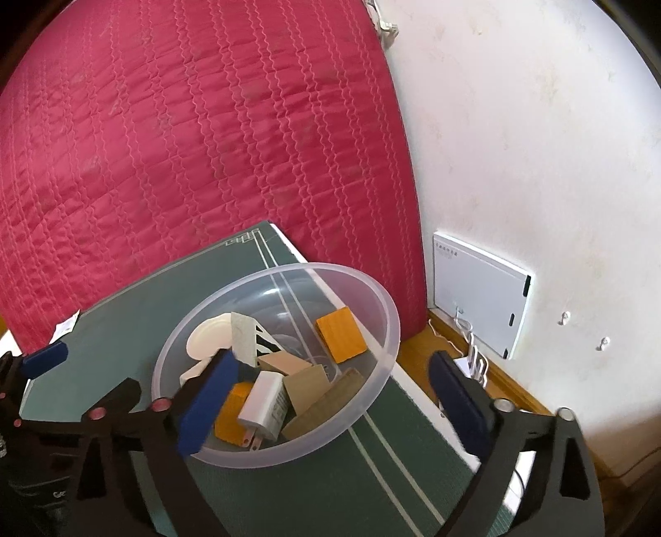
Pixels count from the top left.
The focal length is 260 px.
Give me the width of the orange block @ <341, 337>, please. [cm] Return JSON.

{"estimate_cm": 3}

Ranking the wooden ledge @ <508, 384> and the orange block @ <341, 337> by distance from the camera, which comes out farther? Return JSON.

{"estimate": "wooden ledge"}

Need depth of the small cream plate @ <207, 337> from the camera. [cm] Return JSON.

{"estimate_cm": 23}

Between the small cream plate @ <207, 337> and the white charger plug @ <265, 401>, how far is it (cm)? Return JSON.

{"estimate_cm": 12}

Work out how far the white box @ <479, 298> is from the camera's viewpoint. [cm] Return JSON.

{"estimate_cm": 73}

